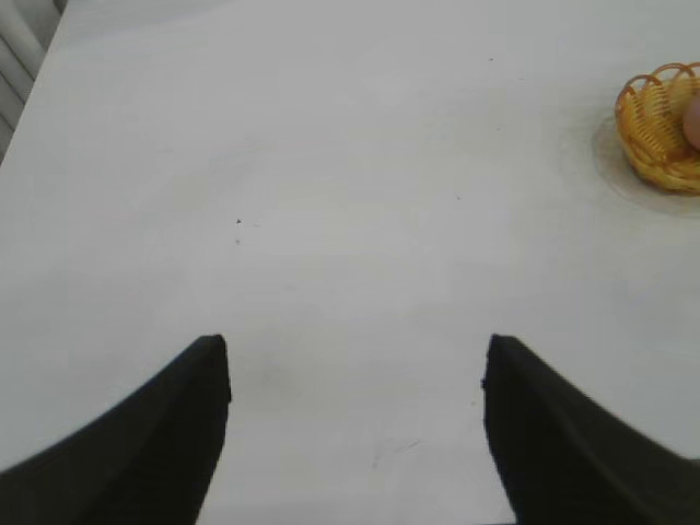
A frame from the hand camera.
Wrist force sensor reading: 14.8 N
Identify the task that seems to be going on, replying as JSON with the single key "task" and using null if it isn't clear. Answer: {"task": null}
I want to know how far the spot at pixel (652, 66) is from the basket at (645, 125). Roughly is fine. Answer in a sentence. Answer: The spot at pixel (652, 66) and the basket at (645, 125) sit about 118 mm from each other.
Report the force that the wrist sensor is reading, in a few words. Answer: 14.8 N
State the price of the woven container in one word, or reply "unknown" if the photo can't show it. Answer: Unknown
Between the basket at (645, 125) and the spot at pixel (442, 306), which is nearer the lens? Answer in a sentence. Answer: The nearer to the camera, of the spot at pixel (442, 306) and the basket at (645, 125), is the spot at pixel (442, 306).
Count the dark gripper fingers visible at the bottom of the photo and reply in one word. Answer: Two
